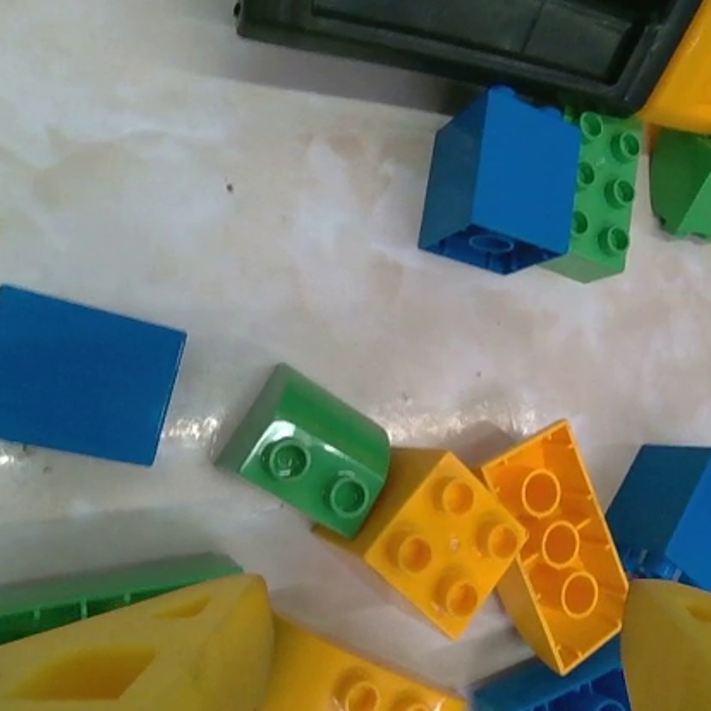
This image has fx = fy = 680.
- Which side of the small green four-stud plastic brick at [313, 452] is the inner side, facing the blue brick at [72, 376], in the image, left or right?
- Left.
- After turning the image 90 degrees clockwise, is the small green four-stud plastic brick at [313, 452] above or below the blue brick at [72, 376]?
- Below.
